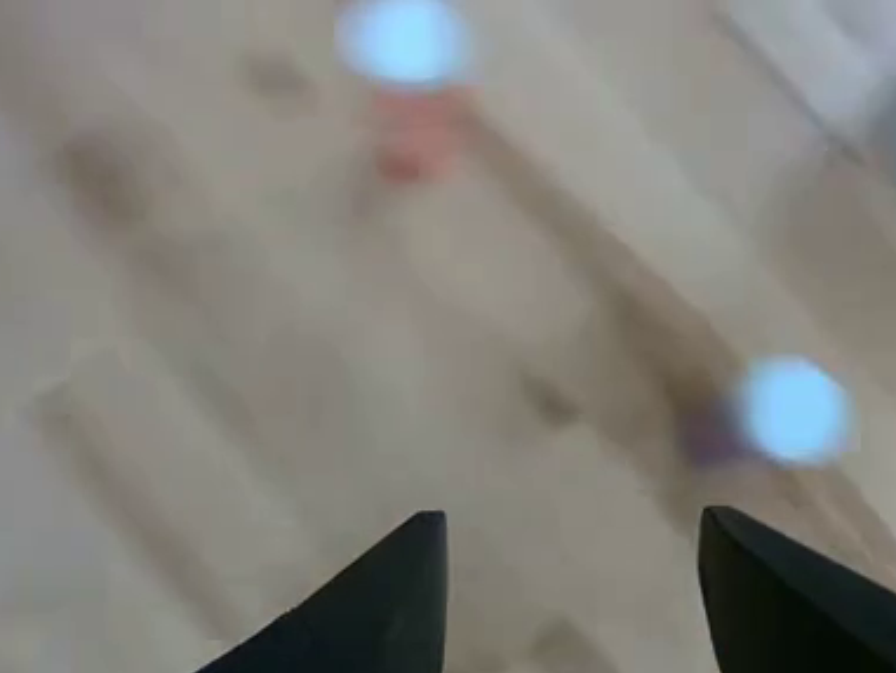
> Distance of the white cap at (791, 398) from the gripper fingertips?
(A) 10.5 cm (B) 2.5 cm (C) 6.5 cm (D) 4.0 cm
A
